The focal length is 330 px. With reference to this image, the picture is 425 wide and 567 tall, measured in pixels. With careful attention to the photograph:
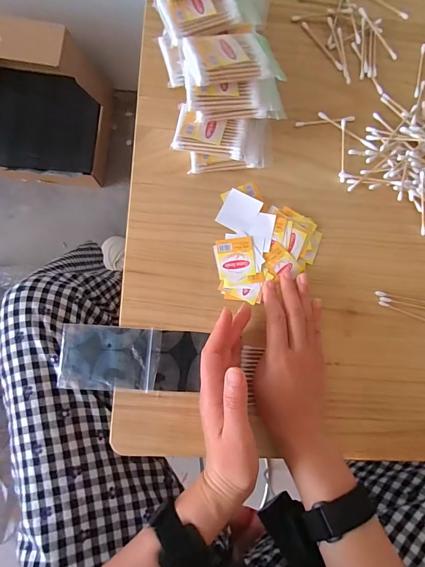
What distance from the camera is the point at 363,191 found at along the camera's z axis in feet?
1.23

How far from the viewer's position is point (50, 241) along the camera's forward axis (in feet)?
2.80

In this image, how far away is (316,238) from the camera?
14.51 inches

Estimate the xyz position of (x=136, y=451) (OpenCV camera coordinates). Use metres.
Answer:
(-0.079, 0.174, 0.339)

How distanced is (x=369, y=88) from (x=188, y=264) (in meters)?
0.30

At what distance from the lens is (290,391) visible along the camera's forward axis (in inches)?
11.69

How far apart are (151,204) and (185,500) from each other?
0.29m

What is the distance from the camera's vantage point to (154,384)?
0.34m

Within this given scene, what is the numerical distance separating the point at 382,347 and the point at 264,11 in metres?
0.40

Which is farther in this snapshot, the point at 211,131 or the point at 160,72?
the point at 160,72

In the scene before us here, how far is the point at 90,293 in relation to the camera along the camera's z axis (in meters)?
0.41

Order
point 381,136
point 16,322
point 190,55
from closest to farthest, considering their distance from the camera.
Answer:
point 190,55
point 16,322
point 381,136

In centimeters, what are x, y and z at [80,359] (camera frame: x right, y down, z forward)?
(-13.6, 7.8, 34.0)

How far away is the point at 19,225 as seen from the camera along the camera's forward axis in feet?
2.77

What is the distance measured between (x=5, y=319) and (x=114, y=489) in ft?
0.69

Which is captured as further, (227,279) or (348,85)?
(348,85)

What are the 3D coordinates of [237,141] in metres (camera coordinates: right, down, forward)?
(0.026, -0.145, 0.336)

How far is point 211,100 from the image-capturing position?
1.033 ft

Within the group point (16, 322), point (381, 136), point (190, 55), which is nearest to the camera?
point (190, 55)

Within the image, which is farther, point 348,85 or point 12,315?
point 348,85

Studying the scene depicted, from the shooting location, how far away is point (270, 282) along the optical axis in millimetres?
346

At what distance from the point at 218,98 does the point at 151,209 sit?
0.420 feet

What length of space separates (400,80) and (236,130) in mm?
233
